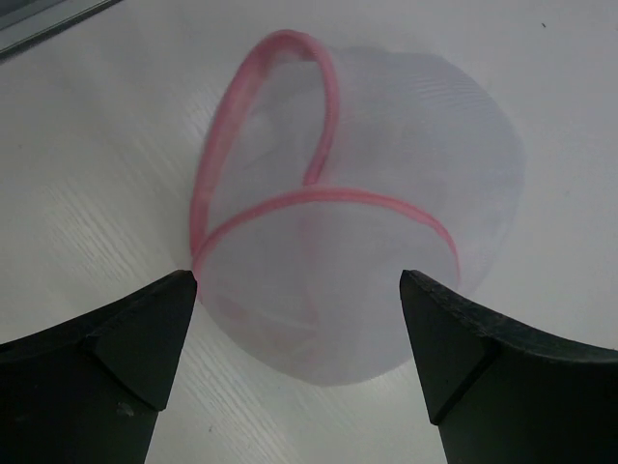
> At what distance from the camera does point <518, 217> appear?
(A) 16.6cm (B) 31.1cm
(B) 31.1cm
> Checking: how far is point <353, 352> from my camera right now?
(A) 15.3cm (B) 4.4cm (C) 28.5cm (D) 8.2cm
(C) 28.5cm
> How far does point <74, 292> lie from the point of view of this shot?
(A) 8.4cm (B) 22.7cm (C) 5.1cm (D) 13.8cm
(B) 22.7cm
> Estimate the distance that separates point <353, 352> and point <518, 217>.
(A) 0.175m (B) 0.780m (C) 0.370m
(A) 0.175m
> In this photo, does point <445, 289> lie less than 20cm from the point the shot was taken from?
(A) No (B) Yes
(B) Yes
